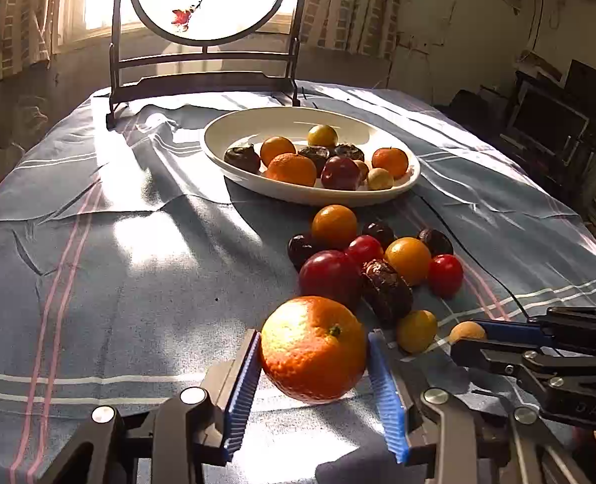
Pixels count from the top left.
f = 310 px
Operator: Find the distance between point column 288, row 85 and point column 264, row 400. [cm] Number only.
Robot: 58.4
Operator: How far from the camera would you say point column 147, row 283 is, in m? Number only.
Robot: 0.195
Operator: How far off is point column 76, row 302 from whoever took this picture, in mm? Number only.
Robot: 170
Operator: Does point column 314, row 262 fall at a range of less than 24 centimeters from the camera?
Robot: yes
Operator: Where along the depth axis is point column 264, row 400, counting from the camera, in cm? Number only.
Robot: 14.4
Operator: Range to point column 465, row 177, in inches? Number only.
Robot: 16.7
